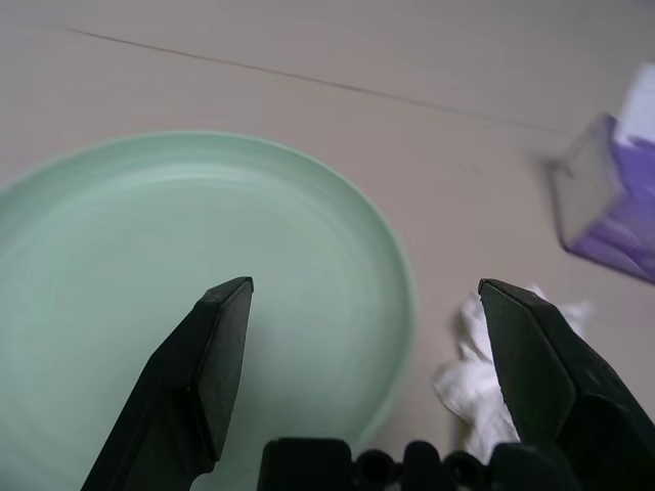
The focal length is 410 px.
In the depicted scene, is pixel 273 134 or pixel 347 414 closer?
pixel 347 414

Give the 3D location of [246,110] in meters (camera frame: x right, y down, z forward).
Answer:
(-0.064, -0.106, 0.306)

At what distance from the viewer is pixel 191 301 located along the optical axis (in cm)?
19.1

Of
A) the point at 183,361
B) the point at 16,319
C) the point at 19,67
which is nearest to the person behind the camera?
the point at 183,361

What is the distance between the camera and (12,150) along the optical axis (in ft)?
0.77

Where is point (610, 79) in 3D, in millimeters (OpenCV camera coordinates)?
(362, -218, 511)

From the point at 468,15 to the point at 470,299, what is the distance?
49.2 centimetres

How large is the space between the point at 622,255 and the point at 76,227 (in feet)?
1.06

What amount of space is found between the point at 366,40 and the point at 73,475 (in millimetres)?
445

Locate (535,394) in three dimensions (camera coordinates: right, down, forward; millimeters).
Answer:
(45, 32, 86)

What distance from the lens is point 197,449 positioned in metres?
0.08

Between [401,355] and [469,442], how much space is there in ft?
0.17

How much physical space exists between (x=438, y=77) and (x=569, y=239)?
22.6 cm

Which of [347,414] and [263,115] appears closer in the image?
[347,414]

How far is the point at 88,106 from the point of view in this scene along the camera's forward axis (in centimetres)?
27.3

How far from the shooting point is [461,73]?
1.409 ft

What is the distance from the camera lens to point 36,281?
172mm

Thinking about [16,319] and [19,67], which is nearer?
[16,319]

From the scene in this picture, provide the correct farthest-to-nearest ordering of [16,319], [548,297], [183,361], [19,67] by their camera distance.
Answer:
1. [19,67]
2. [548,297]
3. [16,319]
4. [183,361]

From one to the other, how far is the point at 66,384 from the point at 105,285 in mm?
47

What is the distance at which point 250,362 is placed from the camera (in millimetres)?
177

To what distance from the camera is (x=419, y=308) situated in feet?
0.73

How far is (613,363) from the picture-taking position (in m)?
0.23
